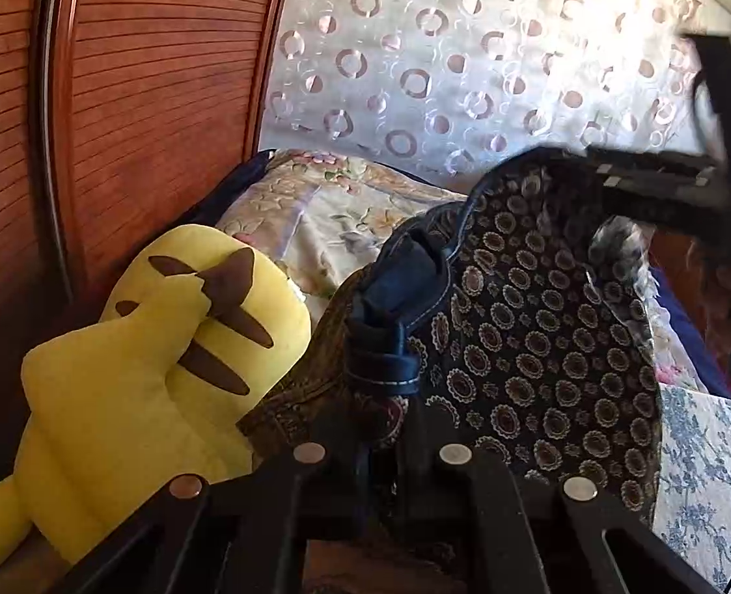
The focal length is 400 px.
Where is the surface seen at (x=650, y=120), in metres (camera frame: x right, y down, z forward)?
(1.388, -0.850, 1.468)

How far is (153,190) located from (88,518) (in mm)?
578

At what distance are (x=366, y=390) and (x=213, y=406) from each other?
0.23 metres

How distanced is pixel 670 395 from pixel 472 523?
32.5 cm

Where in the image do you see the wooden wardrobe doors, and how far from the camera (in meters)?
(69, 101), 0.353 meters

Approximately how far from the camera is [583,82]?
146.2 cm

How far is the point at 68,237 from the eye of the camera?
1.435 feet

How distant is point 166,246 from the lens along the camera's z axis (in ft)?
1.19

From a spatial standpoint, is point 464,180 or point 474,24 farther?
point 464,180

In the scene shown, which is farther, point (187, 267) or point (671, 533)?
point (187, 267)

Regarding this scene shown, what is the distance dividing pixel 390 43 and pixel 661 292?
4.889 feet

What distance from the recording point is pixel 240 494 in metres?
0.07

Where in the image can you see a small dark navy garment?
(531,348)

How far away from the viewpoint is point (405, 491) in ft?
0.24

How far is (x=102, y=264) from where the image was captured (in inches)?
20.84

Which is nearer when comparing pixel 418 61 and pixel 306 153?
pixel 306 153

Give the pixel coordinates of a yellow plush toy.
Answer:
(153, 361)

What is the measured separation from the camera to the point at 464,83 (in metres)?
1.58

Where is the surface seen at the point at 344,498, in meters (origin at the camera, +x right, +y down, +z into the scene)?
(-0.004, 0.039, 0.072)

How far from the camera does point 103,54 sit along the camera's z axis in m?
0.38
